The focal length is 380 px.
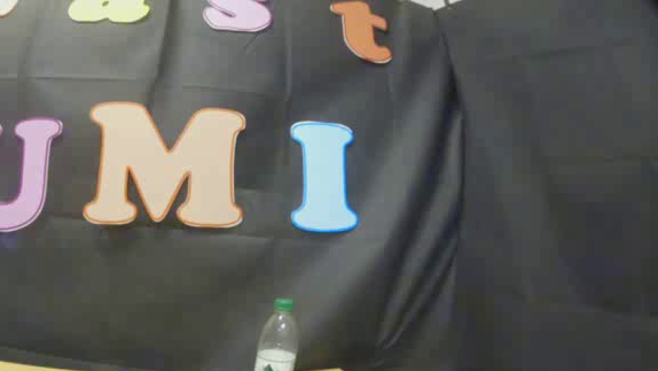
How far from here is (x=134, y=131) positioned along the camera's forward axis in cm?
76.2

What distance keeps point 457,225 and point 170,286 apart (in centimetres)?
79.5

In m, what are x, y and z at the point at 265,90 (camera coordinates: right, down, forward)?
(-0.141, -0.272, 0.904)

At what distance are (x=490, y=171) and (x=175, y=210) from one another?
32.60 inches

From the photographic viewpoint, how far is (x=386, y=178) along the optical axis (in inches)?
38.98

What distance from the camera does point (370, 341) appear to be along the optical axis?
0.923 meters

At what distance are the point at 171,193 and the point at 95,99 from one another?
321mm

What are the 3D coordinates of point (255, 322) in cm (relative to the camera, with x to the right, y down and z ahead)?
(-16.0, 36.4, 81.2)

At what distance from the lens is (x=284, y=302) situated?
593mm

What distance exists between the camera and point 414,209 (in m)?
0.981

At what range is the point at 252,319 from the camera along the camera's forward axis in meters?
0.811

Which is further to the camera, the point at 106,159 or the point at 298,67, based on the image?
the point at 298,67

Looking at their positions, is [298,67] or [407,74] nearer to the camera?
[298,67]

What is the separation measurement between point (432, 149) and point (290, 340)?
2.287ft

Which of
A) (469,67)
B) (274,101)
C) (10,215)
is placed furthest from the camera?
(469,67)

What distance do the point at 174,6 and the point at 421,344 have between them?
4.025ft

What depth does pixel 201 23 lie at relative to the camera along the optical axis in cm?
86.8

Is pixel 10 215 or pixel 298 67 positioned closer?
pixel 10 215

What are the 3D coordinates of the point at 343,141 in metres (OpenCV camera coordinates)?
(0.041, -0.127, 0.965)

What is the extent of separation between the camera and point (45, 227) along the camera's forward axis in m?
0.645

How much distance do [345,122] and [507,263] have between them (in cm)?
57.8

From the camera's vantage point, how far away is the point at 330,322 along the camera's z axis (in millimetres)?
868

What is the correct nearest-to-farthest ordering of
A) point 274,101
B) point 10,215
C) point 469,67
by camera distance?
point 10,215
point 274,101
point 469,67
